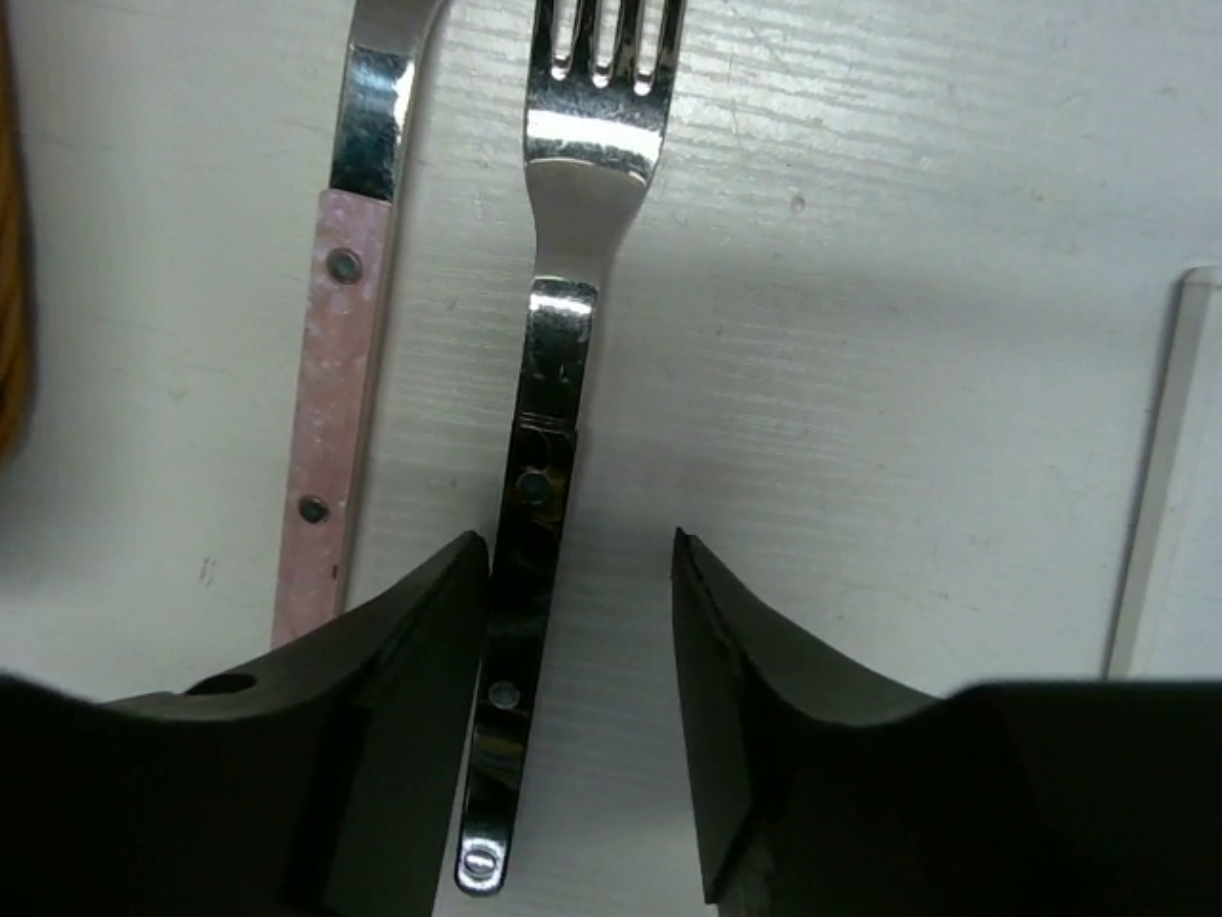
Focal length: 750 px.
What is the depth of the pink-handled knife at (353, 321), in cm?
13.0
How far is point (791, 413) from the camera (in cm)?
14.2
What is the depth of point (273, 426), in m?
0.146
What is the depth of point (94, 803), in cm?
4.3
